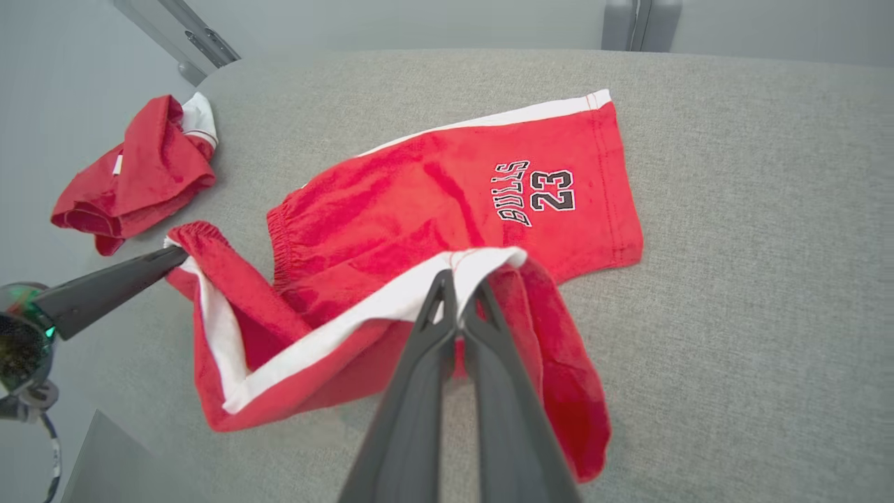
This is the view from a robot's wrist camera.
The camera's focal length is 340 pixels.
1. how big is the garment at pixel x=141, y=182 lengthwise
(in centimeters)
20.0 centimeters.
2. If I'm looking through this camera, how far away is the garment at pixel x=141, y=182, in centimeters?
35.9 centimeters.
